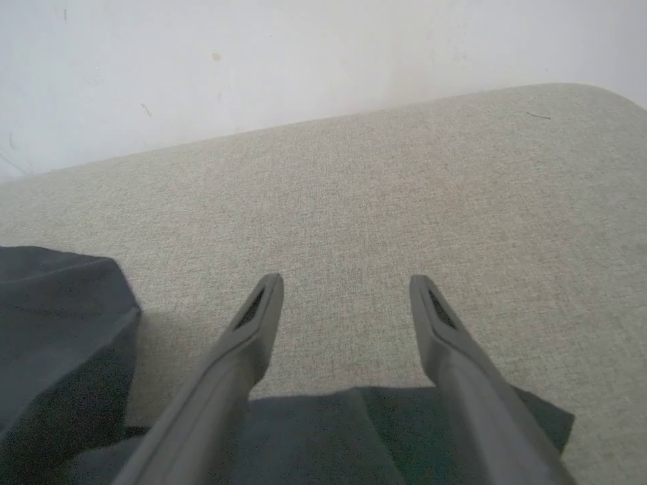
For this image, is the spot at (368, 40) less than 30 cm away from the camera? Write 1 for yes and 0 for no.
0
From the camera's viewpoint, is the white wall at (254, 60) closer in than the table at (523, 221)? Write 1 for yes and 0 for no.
0
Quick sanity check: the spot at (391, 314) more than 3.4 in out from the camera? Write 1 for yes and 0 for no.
1
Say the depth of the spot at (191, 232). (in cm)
24.4 cm
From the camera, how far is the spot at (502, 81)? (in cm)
44.2 cm
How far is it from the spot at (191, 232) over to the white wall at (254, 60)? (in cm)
28.9 cm
